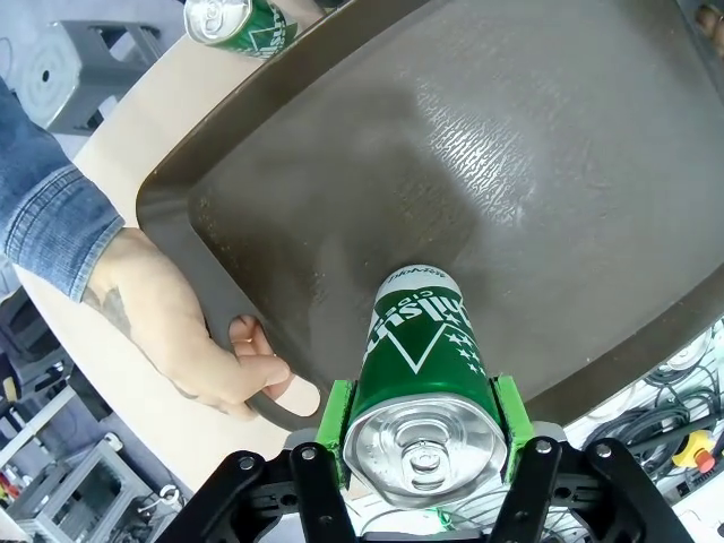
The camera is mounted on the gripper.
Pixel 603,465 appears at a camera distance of 8.6 cm.
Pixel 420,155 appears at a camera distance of 21.8 cm.
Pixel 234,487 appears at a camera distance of 9.3 cm.
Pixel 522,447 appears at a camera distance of 10.2 cm.
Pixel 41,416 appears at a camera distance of 146.3 cm.
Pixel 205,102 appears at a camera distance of 36.8 cm.
